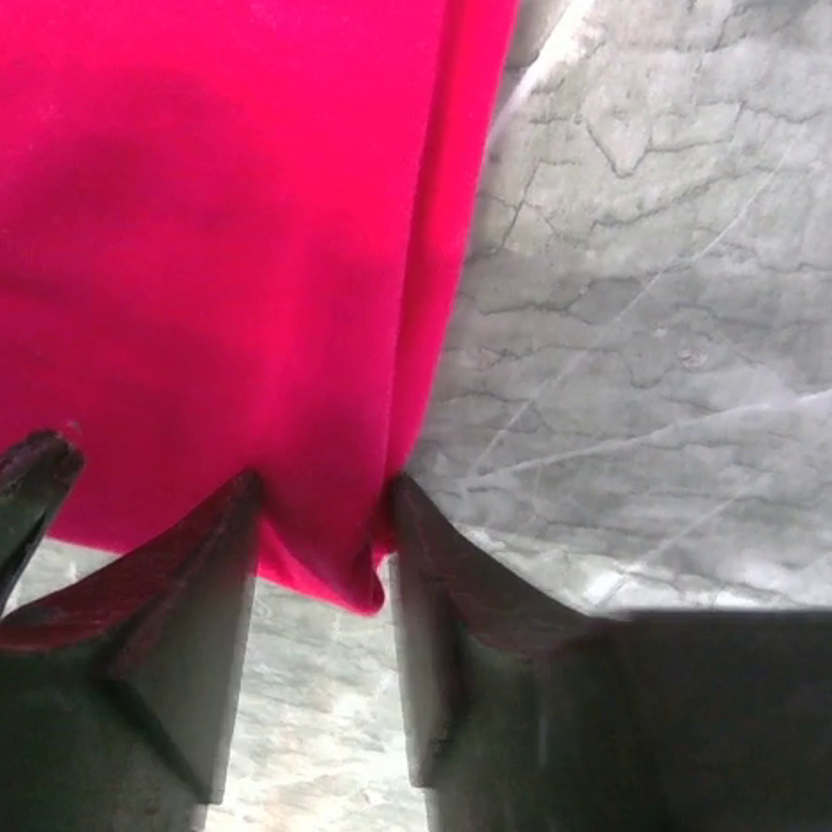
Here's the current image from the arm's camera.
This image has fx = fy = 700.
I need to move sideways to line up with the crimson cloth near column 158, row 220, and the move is 28 mm to the left.
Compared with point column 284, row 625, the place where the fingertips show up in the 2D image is higher.
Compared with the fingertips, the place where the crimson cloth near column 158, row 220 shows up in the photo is higher.
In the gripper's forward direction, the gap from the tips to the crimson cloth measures 21 mm.
